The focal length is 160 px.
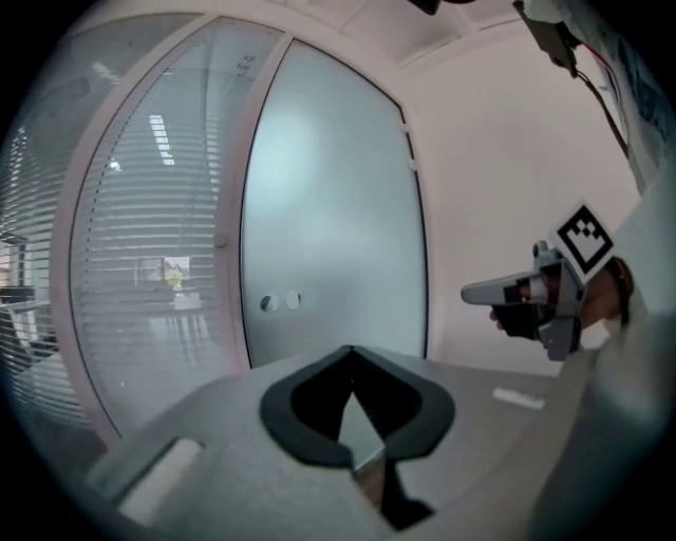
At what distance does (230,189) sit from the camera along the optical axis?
0.932 ft

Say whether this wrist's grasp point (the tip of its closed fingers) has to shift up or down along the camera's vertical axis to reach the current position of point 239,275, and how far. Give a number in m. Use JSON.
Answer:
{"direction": "up", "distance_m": 0.042}

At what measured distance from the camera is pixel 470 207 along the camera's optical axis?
78.2cm

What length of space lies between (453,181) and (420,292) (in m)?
0.773

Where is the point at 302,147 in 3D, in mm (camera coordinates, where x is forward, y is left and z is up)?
(413, 123, 379)

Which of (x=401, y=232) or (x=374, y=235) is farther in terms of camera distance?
(x=401, y=232)

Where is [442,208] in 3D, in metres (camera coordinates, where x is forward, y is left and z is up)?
(0.927, -0.667, 0.410)

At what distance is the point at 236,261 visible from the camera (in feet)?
0.967

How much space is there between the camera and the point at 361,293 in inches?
20.83

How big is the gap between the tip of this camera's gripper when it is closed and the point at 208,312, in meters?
0.316

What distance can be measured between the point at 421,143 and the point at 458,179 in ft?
1.293

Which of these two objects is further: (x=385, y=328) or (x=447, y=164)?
(x=447, y=164)

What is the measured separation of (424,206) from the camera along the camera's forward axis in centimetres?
81.8

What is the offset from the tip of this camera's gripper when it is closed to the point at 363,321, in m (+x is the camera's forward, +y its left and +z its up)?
(0.421, -0.066, -0.127)

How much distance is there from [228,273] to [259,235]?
114mm

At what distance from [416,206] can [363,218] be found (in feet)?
1.459

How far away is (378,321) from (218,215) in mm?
588

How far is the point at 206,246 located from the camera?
0.261 metres

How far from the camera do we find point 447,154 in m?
0.836

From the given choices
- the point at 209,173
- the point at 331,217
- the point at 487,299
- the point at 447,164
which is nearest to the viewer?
the point at 487,299

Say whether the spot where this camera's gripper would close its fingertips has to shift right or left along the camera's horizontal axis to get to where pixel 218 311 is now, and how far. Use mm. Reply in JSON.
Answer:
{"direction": "left", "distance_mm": 261}

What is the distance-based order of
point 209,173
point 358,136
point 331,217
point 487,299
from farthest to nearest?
1. point 358,136
2. point 331,217
3. point 209,173
4. point 487,299

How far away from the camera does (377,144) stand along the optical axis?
631mm

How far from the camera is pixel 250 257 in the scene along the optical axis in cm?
33.4

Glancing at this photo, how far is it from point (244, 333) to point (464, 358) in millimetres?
1221

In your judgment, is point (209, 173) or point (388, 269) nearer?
point (209, 173)

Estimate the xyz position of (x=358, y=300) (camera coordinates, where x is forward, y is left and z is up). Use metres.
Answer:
(0.521, -0.053, -0.103)
